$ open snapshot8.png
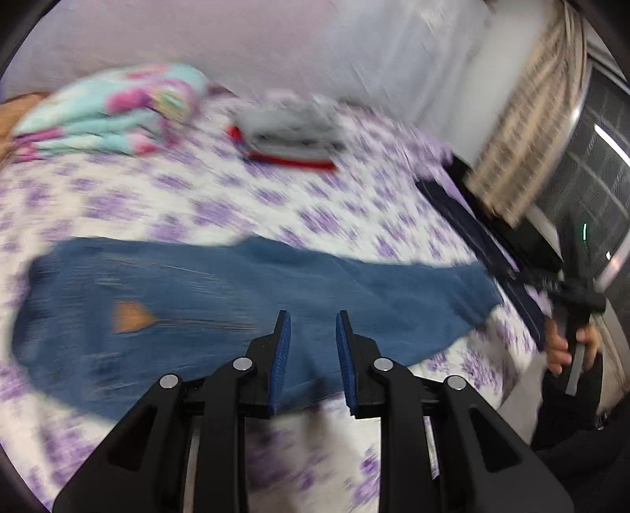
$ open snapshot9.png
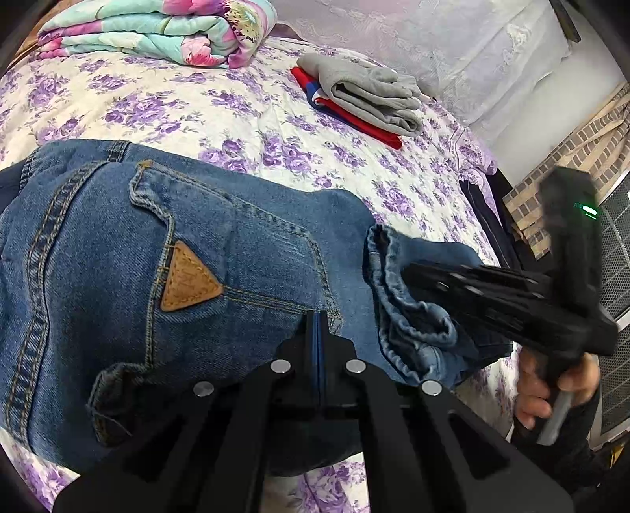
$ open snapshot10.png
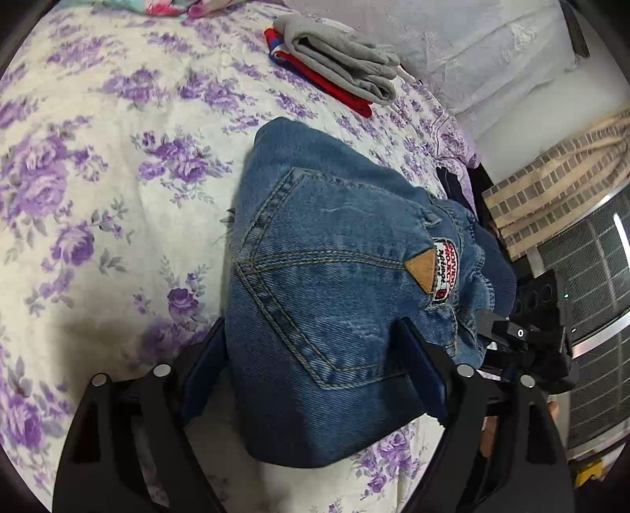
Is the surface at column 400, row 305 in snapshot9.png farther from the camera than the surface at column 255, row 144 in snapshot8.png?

no

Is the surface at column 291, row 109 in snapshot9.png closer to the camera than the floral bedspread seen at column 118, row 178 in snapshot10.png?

no

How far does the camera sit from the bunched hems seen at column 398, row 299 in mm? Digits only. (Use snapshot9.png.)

160

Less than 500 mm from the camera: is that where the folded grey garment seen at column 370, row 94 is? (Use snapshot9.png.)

yes

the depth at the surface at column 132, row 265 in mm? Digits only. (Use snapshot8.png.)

158

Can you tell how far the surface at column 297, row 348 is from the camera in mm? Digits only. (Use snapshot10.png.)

83

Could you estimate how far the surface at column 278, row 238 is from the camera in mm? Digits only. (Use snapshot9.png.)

120

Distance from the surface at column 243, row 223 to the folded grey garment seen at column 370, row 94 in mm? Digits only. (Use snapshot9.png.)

356

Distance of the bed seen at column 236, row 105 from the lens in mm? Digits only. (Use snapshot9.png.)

205

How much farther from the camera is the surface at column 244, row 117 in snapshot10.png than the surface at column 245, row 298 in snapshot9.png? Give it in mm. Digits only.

80

